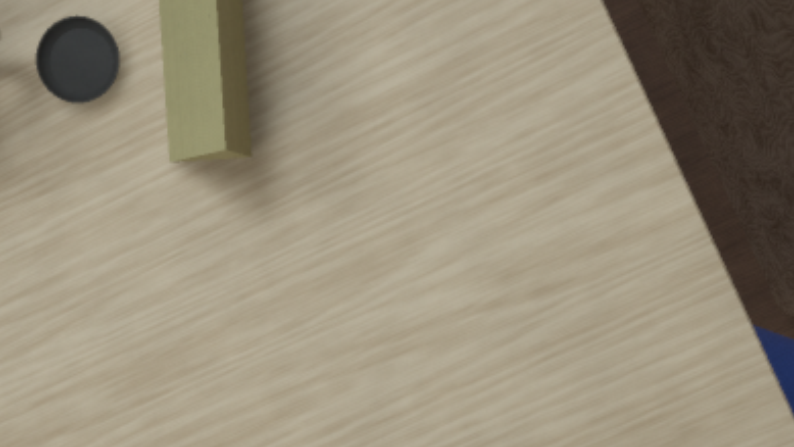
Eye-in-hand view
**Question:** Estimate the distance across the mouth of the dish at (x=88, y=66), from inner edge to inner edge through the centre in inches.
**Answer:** 2.0

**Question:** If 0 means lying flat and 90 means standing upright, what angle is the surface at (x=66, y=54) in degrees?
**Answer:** 0

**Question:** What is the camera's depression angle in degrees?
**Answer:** 88

